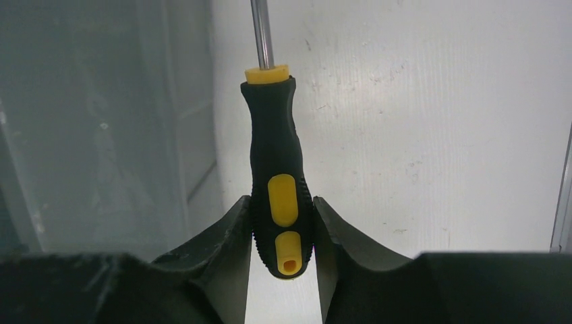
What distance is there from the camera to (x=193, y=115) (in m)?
0.248

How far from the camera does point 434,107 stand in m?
0.331

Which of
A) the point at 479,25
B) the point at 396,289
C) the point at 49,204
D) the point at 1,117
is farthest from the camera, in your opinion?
the point at 49,204

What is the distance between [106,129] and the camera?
0.338 m

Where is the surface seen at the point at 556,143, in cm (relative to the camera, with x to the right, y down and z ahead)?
(32.2, -2.5, 34.3)

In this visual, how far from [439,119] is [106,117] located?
386 mm

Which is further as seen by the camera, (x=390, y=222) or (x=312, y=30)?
(x=390, y=222)

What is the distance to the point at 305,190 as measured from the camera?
12.9 centimetres

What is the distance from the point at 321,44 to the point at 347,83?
0.050 m

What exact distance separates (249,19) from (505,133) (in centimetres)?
32.2

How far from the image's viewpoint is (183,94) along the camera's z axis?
222mm

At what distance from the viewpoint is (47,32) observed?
0.304m

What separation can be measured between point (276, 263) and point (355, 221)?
0.268m

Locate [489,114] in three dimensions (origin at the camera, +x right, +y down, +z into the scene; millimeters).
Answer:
(235, -57, 333)

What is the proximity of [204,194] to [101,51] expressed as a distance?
0.634 ft

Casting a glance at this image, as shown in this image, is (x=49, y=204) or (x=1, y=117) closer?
(x=1, y=117)

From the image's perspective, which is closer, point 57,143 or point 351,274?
point 351,274

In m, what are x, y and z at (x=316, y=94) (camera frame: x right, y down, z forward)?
(0.033, -0.078, 0.328)

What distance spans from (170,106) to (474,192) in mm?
372

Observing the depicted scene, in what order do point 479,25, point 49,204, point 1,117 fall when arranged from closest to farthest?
1. point 479,25
2. point 1,117
3. point 49,204

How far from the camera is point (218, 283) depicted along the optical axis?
72mm

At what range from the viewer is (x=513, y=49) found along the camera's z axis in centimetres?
31.0

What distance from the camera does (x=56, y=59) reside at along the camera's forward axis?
31.2 cm
